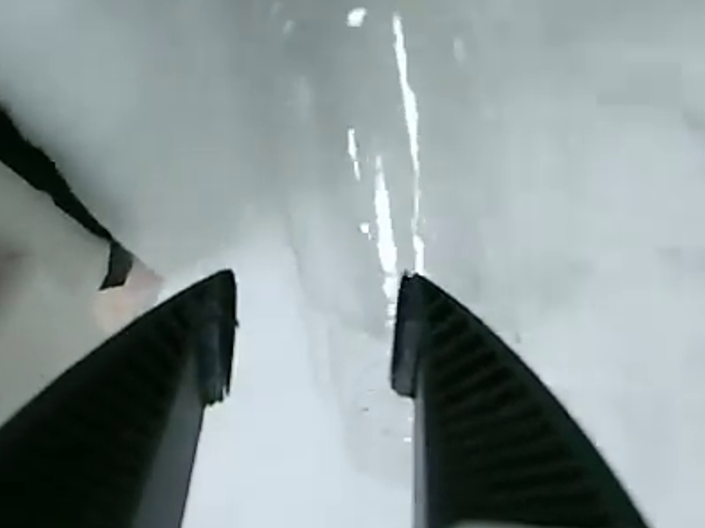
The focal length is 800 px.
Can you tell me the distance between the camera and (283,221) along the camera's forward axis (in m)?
0.181

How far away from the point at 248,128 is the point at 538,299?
0.075 meters

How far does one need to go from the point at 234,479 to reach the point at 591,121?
134 mm

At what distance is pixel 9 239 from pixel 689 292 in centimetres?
15.0

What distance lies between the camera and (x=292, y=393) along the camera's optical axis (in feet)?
0.682

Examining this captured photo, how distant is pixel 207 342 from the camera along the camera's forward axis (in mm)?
124

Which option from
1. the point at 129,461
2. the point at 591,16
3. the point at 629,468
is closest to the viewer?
the point at 129,461

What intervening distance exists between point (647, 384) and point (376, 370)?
0.205 ft

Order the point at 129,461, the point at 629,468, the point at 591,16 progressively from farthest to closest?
1. the point at 629,468
2. the point at 591,16
3. the point at 129,461

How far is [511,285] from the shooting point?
0.596 ft

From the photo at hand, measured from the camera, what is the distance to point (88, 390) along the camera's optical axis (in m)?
0.106

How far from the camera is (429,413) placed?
10.6cm

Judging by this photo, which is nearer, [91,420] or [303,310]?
[91,420]

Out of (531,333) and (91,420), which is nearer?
(91,420)

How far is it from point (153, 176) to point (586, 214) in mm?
95

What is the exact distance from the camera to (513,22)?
151 millimetres

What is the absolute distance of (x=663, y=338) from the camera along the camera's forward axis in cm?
18.6

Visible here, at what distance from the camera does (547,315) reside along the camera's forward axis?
0.185 meters

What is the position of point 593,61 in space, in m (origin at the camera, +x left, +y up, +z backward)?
(-0.045, 0.038, -0.154)

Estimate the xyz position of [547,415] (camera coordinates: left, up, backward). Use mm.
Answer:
(-25, -19, -105)

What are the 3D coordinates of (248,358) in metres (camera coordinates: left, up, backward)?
(0.027, -0.024, -0.205)

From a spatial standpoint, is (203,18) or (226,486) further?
(226,486)

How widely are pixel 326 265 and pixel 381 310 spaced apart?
1.7 centimetres
